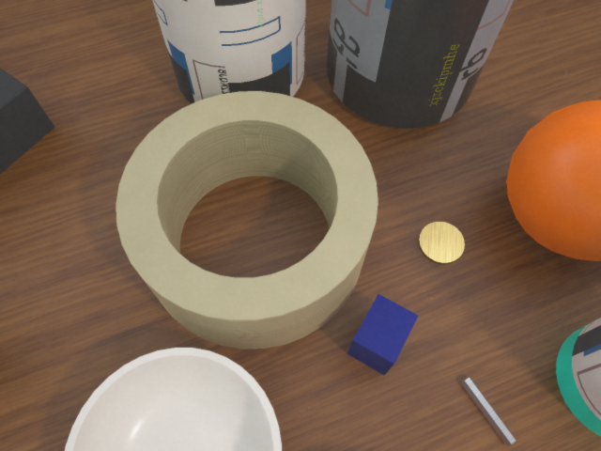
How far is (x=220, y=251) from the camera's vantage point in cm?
25.8

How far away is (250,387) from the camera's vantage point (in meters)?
0.203

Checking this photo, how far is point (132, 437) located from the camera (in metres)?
0.214

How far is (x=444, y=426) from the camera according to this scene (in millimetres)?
223

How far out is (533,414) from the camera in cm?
22.5

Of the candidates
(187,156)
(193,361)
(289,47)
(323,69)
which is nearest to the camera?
(193,361)

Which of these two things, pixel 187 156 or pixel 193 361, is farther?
pixel 187 156

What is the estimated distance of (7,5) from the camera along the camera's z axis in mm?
332

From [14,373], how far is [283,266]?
130 millimetres

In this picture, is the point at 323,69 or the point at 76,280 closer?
the point at 76,280

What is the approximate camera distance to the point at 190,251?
0.845ft

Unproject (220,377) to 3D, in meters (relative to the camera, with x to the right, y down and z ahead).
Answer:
(-0.033, 0.063, 0.215)

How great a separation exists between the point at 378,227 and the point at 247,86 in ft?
0.323

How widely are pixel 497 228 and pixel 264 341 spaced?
0.435ft

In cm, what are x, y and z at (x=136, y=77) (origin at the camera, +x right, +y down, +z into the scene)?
(-9.7, -8.8, 30.6)

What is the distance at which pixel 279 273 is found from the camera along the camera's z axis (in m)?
0.202

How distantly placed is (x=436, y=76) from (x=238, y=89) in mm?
99
